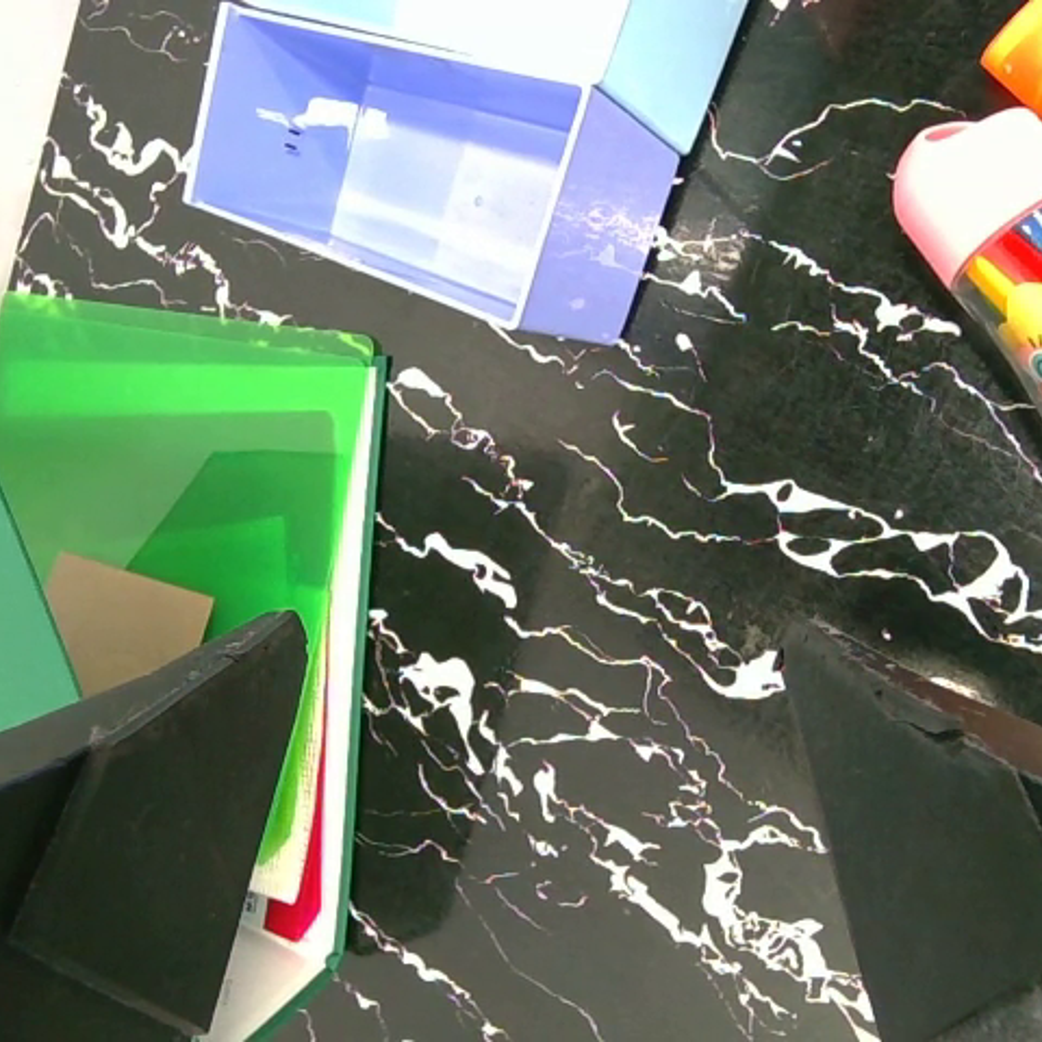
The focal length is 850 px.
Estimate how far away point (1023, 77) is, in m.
0.238
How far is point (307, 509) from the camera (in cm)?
39.7
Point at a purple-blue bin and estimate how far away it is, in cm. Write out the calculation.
Position in the image: (491, 189)
Edges: (199, 122), (652, 233)
Size in the image = √((652 - 199)² + (233 - 122)²) = 466 px
Actual size ≈ 17.9 cm
Distance from the camera = focal length · actual size / size in the image = 850 · 17.9 / 466 = 32.7 cm
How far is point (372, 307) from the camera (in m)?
0.382
